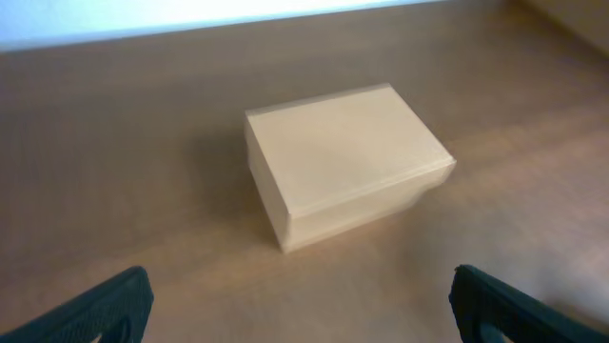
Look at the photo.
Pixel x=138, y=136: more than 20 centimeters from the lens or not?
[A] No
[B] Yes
[B]
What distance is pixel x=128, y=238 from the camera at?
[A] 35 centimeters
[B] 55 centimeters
[A]
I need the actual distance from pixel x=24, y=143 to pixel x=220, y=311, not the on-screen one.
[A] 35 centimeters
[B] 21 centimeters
[A]
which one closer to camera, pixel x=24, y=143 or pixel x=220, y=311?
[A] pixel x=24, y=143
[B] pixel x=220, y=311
[B]
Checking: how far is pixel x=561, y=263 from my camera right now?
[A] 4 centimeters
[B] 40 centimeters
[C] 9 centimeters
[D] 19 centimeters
[B]
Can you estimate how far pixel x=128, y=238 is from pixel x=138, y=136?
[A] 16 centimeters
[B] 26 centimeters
[A]
